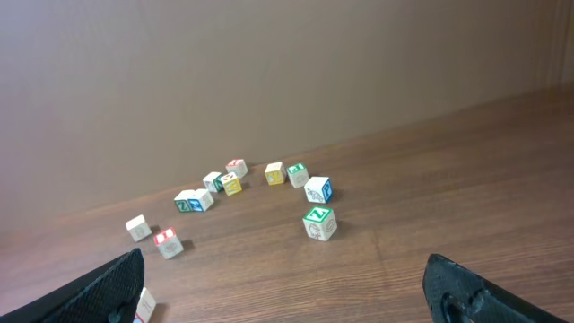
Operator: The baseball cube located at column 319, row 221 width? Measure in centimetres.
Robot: 4.1cm
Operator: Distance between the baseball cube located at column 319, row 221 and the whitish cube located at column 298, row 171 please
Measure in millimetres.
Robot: 150mm
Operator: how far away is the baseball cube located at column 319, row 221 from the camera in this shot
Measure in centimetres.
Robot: 36.2cm
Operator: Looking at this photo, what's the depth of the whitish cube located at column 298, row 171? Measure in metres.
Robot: 0.500m
